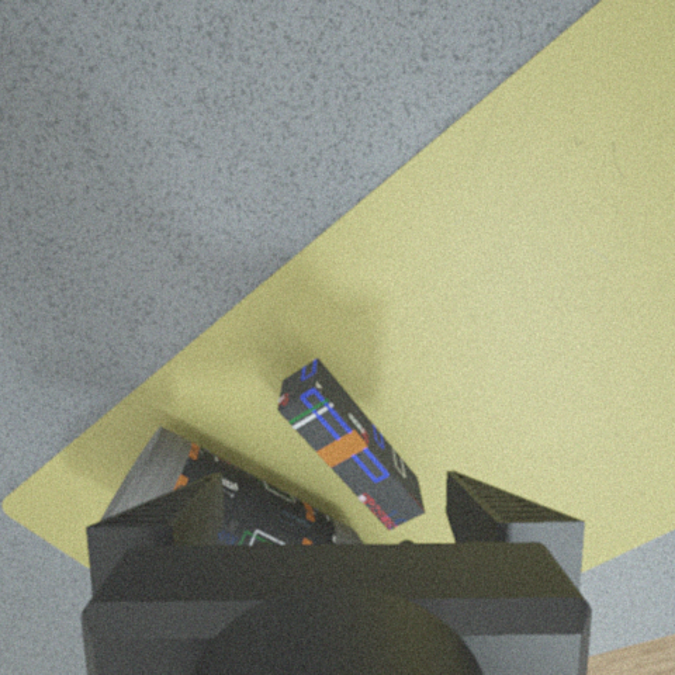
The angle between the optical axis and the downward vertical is 26 degrees.
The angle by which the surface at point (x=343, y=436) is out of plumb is 90 degrees.
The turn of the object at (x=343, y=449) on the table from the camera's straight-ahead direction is 35 degrees.
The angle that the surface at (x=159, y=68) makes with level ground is 0 degrees.
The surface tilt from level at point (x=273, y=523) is 72 degrees.
